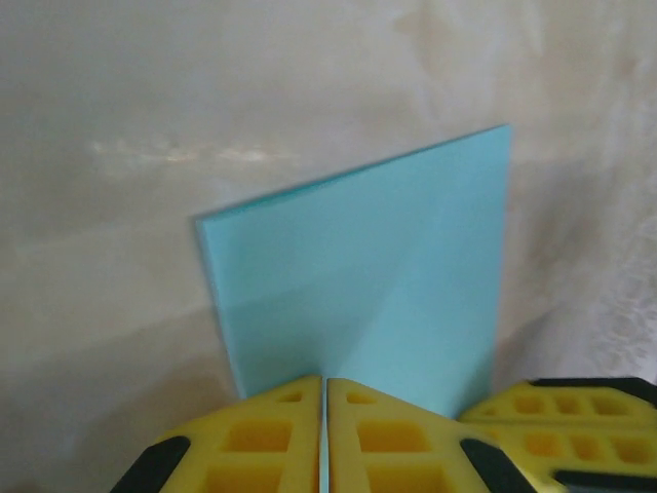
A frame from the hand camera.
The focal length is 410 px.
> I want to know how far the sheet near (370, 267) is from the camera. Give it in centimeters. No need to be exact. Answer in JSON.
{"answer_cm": 10}
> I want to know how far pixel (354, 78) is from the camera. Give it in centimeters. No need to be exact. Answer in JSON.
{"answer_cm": 8}
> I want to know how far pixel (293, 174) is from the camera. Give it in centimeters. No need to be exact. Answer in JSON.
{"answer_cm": 8}
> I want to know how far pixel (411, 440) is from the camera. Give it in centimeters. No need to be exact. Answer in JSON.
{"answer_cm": 7}
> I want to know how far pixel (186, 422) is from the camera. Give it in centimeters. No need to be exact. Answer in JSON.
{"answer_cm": 7}
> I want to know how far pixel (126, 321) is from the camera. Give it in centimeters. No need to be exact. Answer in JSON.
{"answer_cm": 6}
